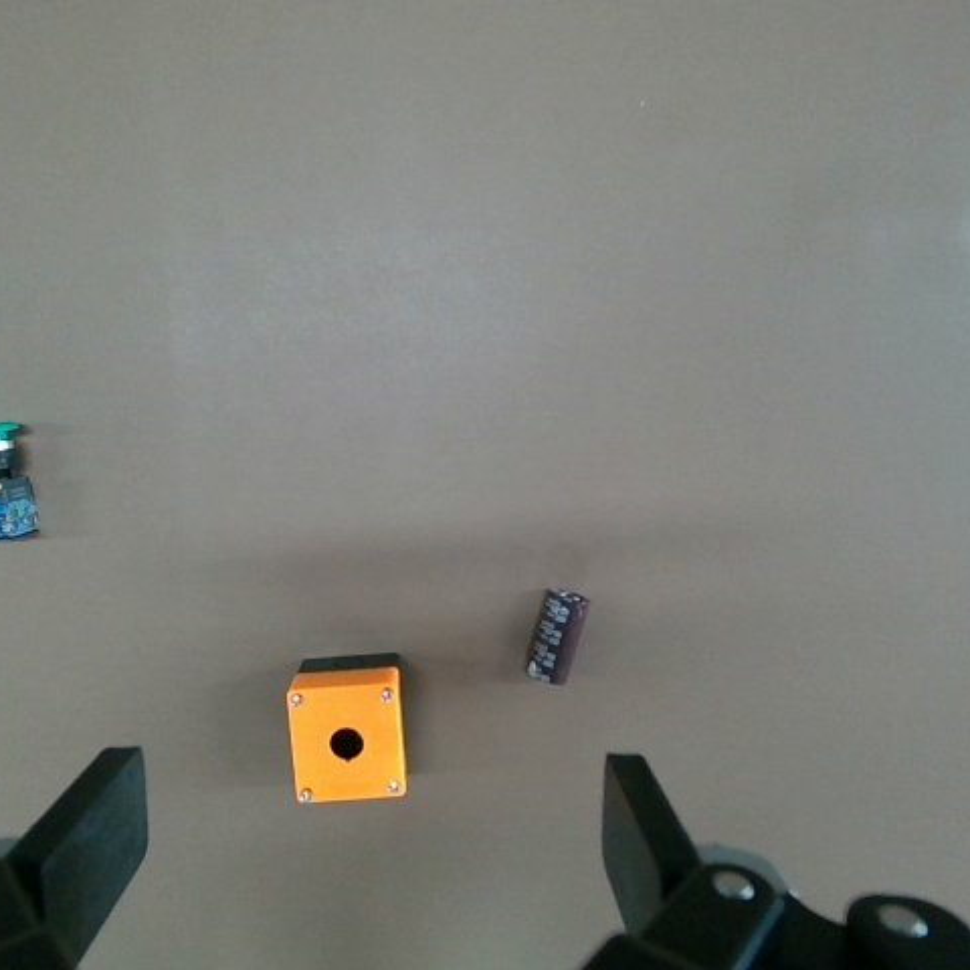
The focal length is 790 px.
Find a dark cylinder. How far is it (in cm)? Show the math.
Pixel: (558, 635)
Opposite edges: (543, 682), (568, 591)
Size in the image = √((568 - 543)² + (682 - 591)²) = 94 px
Actual size ≈ 6.7 cm
Depth = focal length × actual size / size in the image = 790 × 6.7 / 94 = 56.3 cm
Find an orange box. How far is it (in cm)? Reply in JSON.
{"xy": [348, 740], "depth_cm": 52.1}
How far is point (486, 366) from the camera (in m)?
0.542
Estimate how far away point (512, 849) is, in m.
0.589
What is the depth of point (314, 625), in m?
0.564
